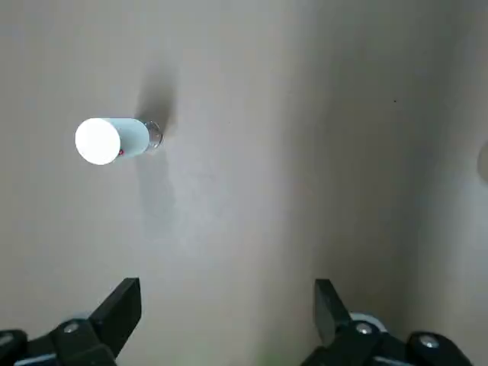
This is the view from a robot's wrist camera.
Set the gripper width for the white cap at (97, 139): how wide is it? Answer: Around 60 mm.
